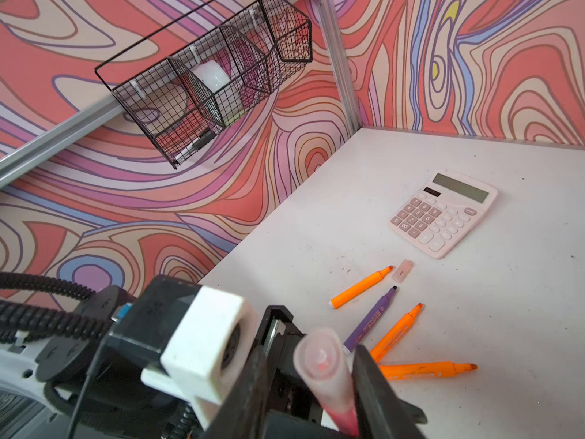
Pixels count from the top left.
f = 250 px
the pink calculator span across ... 15.0 cm.
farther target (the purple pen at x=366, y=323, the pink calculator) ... The pink calculator.
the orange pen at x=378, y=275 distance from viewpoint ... 41.2 cm.
